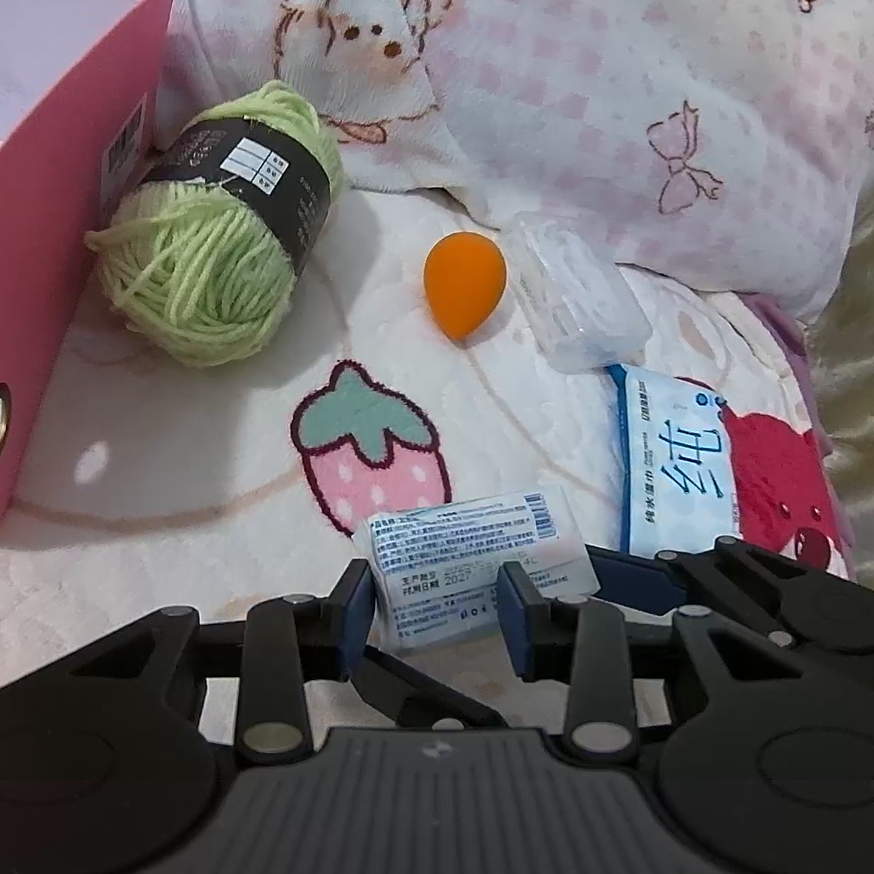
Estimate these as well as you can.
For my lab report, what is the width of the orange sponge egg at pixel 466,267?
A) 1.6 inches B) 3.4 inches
A) 1.6 inches
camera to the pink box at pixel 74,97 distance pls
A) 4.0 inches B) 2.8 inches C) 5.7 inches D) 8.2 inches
A) 4.0 inches
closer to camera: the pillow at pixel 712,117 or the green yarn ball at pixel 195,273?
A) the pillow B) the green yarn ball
B) the green yarn ball
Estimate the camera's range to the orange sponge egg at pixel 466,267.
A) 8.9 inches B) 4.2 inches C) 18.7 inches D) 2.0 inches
A) 8.9 inches
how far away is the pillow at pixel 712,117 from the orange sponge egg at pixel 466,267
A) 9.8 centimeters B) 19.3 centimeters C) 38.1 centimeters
B) 19.3 centimeters
